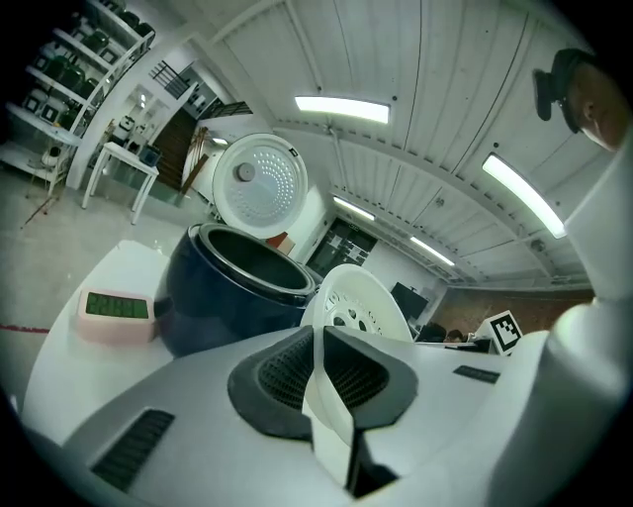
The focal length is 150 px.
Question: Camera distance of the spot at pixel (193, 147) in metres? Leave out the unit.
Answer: 3.4

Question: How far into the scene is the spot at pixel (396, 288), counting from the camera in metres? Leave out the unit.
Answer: 4.4

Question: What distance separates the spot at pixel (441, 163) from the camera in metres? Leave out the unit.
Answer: 1.4

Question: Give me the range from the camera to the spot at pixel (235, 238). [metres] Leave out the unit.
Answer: 0.3

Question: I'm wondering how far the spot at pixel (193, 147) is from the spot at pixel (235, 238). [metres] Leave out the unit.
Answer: 6.1

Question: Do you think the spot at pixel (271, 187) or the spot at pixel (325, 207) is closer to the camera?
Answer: spot at pixel (271, 187)

